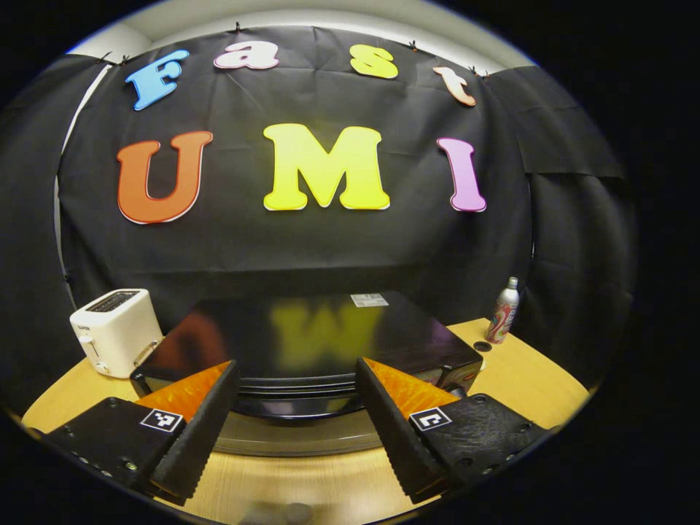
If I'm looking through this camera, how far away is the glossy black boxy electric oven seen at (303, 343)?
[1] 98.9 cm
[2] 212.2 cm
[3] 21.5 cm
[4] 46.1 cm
3
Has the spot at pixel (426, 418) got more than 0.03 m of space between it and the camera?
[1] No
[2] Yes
2
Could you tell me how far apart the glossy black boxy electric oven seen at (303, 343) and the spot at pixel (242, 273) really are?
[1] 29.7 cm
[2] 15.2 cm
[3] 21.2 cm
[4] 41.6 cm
4
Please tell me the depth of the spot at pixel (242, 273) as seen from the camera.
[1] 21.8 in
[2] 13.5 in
1
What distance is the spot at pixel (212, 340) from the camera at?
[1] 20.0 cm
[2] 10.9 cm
1
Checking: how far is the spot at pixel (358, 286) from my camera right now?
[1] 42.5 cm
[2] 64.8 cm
2
